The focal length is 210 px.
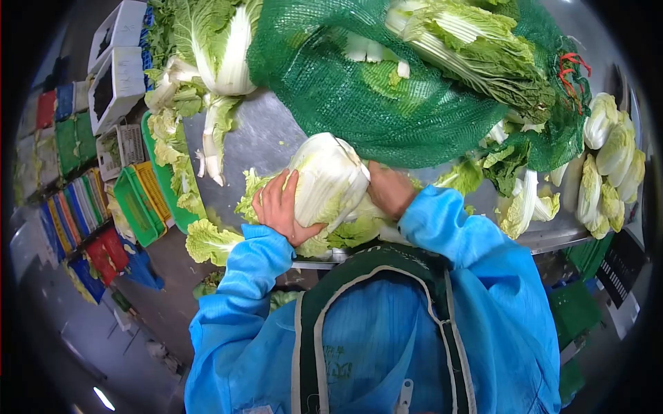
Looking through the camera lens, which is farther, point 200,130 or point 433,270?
point 200,130

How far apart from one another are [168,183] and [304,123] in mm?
725

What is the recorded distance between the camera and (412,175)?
401 mm

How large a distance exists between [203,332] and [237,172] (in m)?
0.34

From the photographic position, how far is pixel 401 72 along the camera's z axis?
265 mm

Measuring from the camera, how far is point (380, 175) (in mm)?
345

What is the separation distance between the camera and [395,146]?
31.7 centimetres

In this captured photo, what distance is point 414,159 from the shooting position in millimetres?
305

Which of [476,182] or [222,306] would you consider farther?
[476,182]

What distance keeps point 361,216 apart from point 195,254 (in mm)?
433

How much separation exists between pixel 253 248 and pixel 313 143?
208 mm

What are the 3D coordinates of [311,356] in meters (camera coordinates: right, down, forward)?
(-0.021, 0.138, 0.162)

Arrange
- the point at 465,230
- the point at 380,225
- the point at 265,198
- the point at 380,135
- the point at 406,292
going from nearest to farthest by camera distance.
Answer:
the point at 406,292
the point at 465,230
the point at 380,135
the point at 265,198
the point at 380,225

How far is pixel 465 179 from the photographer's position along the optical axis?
358 millimetres

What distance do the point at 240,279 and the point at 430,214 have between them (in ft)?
1.06

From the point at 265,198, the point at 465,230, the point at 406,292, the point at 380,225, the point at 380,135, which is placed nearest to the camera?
the point at 406,292

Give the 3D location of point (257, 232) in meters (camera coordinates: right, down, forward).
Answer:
(-0.136, 0.041, 0.361)

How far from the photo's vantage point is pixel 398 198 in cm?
33.2

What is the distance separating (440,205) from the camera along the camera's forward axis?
0.967 ft

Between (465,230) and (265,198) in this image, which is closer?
(465,230)

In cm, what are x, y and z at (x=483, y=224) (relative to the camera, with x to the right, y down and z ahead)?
(23.1, 2.4, 27.0)

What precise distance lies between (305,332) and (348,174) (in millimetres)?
238

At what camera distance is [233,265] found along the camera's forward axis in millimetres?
339
